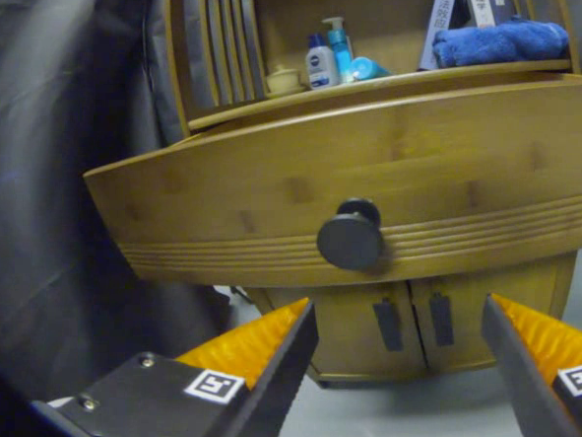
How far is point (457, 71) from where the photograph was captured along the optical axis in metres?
0.29

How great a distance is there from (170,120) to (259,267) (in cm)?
71.3

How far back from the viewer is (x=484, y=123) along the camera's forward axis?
155mm

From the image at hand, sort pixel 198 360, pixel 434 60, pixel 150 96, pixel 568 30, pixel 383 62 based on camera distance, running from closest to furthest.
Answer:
pixel 198 360, pixel 568 30, pixel 434 60, pixel 383 62, pixel 150 96

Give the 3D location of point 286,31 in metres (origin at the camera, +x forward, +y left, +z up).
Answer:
(0.641, 0.048, 0.489)

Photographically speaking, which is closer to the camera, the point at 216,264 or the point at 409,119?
the point at 409,119

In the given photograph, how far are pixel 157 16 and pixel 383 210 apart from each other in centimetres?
94.5

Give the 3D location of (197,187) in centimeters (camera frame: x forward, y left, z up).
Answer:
(24.9, 7.6, 2.5)

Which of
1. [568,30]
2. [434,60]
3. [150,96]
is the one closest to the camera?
[568,30]

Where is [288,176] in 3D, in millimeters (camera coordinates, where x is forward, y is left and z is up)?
(216, 3, 32)

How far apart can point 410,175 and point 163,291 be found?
81.3 centimetres

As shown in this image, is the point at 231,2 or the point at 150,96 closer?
the point at 231,2

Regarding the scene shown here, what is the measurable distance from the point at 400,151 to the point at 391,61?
0.56 m

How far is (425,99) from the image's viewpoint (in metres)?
0.16

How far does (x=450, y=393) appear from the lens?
0.55 meters

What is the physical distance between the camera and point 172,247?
0.30 m

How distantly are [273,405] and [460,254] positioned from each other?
0.586 feet

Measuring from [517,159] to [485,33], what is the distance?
24.3cm

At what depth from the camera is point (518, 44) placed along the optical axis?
249 mm

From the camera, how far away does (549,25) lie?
223 mm

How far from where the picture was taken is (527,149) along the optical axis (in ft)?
0.50

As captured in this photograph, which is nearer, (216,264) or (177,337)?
(216,264)

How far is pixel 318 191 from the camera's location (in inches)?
8.45
